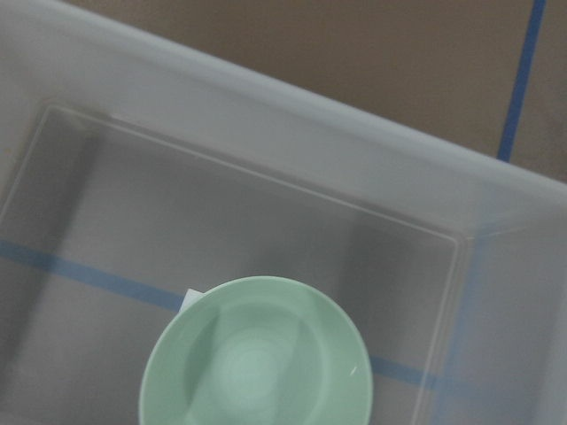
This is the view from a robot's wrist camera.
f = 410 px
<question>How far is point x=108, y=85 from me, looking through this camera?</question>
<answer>22.6cm.</answer>
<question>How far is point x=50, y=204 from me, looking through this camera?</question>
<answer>25.5cm.</answer>
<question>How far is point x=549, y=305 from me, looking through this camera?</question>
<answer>20.6cm.</answer>
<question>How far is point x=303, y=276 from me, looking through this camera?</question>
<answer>27.0cm.</answer>
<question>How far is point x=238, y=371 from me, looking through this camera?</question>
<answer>25.5cm.</answer>
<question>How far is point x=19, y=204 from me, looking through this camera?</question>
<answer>25.2cm.</answer>
